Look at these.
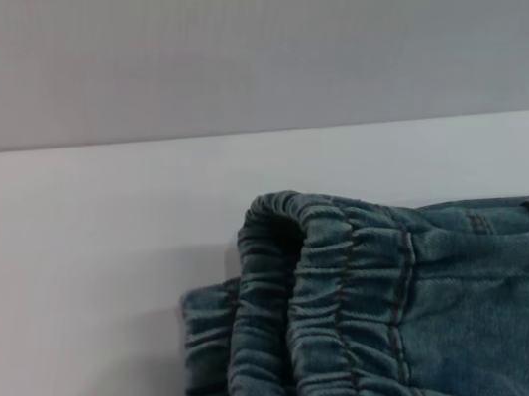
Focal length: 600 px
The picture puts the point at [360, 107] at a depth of 34.8 cm.
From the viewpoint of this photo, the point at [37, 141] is 32.0 cm away.
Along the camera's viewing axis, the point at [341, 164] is 34.1 cm out.
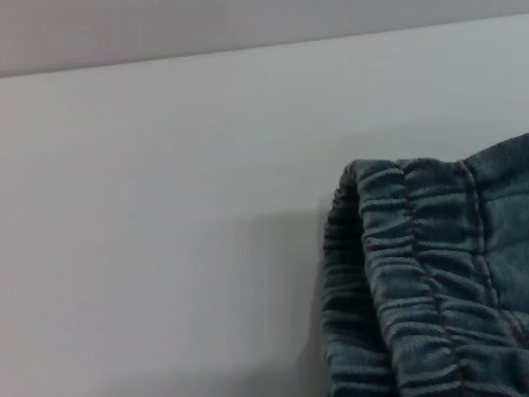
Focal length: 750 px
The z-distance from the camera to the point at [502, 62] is 38.2 cm.
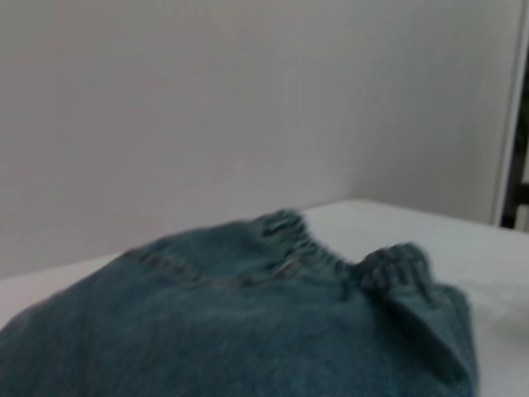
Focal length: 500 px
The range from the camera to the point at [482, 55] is 104.1 cm.
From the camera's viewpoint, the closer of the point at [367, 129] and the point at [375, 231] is the point at [375, 231].
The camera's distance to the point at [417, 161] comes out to 91.6 cm.
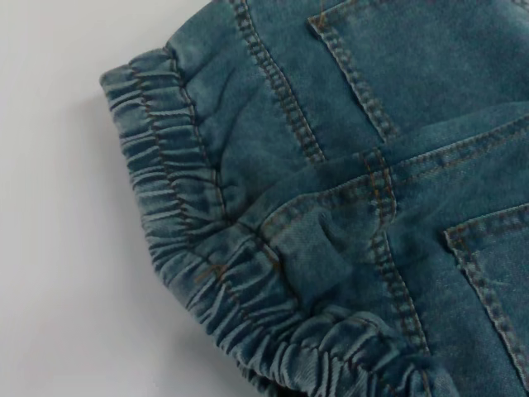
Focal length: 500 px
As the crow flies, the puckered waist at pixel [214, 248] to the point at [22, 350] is 10.4 cm.
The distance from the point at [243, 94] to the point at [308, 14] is 6.7 cm.
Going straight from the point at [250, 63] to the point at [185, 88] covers 4.1 cm.
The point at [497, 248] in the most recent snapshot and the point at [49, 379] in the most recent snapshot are 22.8 cm apart.
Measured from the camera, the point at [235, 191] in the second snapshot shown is 31.7 cm away.
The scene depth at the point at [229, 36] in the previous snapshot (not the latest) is 54.3 cm.
